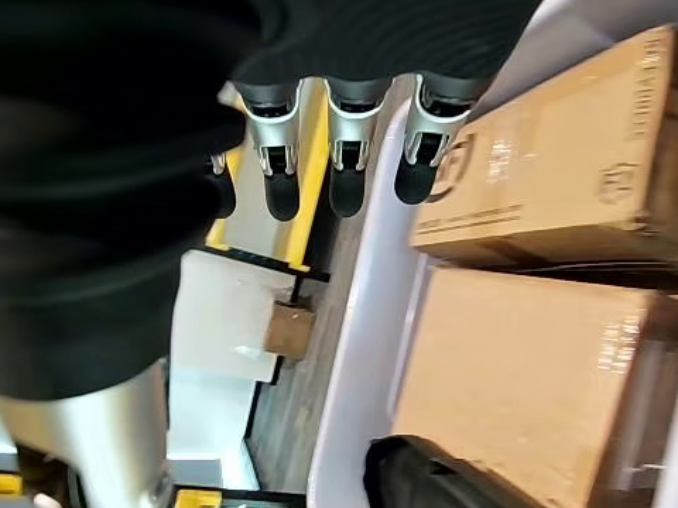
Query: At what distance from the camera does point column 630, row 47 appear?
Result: Estimated at 30.7 centimeters.
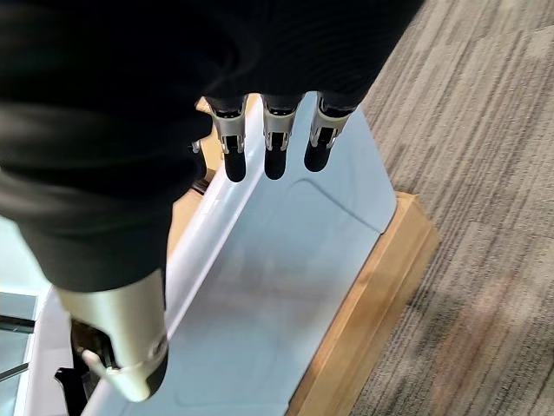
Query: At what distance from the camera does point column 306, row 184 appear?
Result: Estimated at 25.1 centimeters.
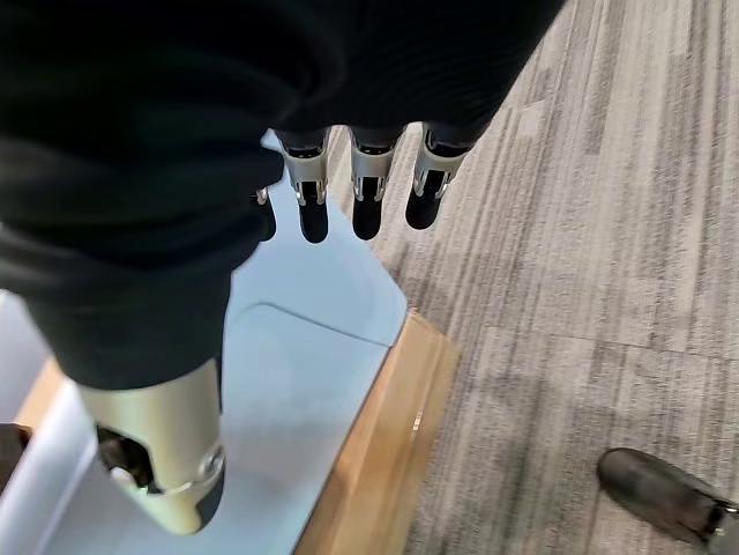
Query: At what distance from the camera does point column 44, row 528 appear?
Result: Estimated at 15.0 centimeters.
